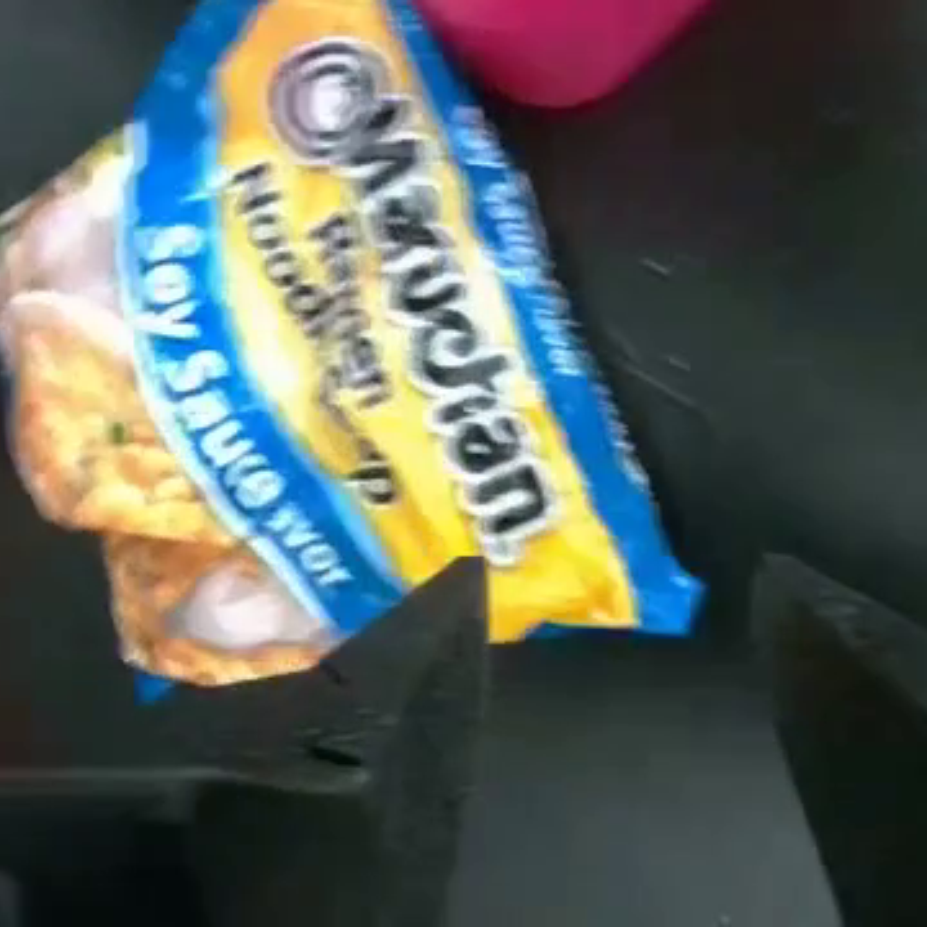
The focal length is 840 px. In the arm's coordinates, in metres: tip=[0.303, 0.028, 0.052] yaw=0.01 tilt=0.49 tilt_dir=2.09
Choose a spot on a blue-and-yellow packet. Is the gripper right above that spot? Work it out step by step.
Blue-and-yellow packet: pixel (348, 387)
Where the gripper would land: (676, 579)
Gap right in the picture ≈ -0.054 m
Gap up in the picture ≈ 0.033 m
Picture right, in the arm's axes = (cos(yaw), sin(yaw)) = (cos(0.01), sin(0.01)) = (1.000, 0.010)
Picture up, in the arm's axes = (-sin(yaw), cos(yaw)) = (-0.010, 1.000)
Move = gap right * picture right + gap up * picture up = -0.054 * (1.000, 0.010) + 0.033 * (-0.010, 1.000) = (-0.054, 0.032) m
New position = tip + move = (0.303, 0.028) + (-0.054, 0.032) = (0.249, 0.060) m
Length of the move = sqrt((-0.054)^2 + 0.032^2) = 0.063 m
Lined up (within 0.02 m)? 0.063 >= 0.02, so no
